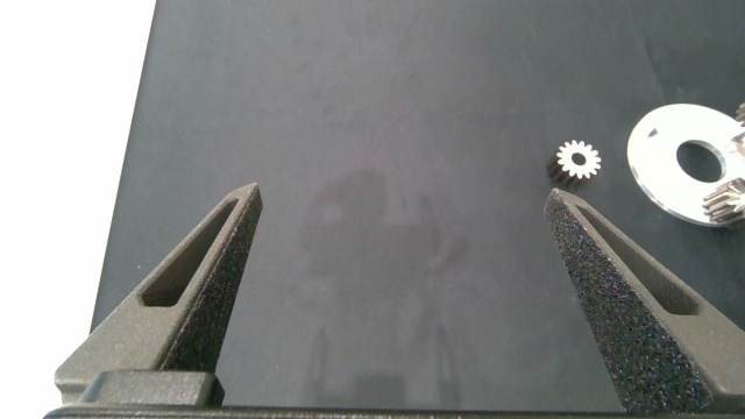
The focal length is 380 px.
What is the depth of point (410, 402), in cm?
31.9
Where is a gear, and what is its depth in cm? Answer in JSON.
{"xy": [575, 162], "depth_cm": 38.0}
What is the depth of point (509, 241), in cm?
36.8
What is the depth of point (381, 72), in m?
0.443
